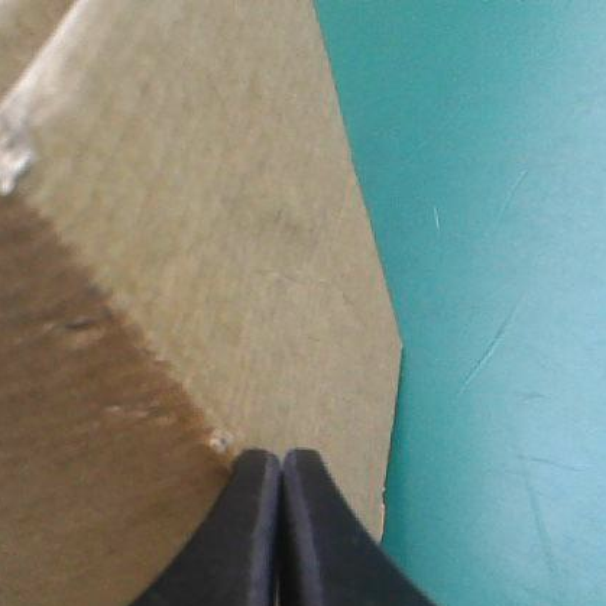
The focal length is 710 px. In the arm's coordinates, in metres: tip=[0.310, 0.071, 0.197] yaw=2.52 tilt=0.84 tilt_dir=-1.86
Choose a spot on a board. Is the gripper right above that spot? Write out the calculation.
Board: pixel (29, 363)
Going straight down, the gripper lands at: (409, 566)
Gap right in the image ≈ -0.021 m
Gap up in the image ≈ 0.012 m
Image right, in the arm's axes = (cos(yaw), sin(yaw)) = (cos(2.52), sin(2.52)) = (-0.813, 0.582)
Image up, in the arm's axes = (-sin(yaw), cos(yaw)) = (-0.582, -0.813)
Move = gap right × image right + gap up × image up = -0.021 × (-0.813, 0.582) + 0.012 × (-0.582, -0.813) = (0.010, -0.022) m
New position = tip + move = (0.310, 0.071) + (0.010, -0.022) = (0.320, 0.049) m
Distance to move = √(0.010² + (-0.022)²) = 0.024 m
Lined up (within 0.02 m)? 0.024 ≥ 0.02, so no
